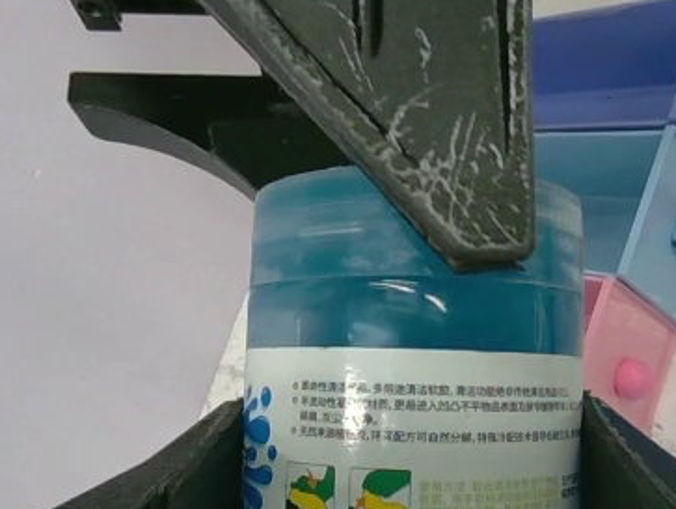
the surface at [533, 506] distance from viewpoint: 0.110 meters
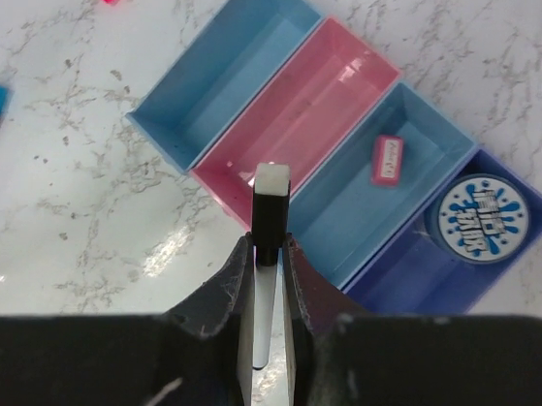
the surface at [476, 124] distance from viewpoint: 0.332 meters
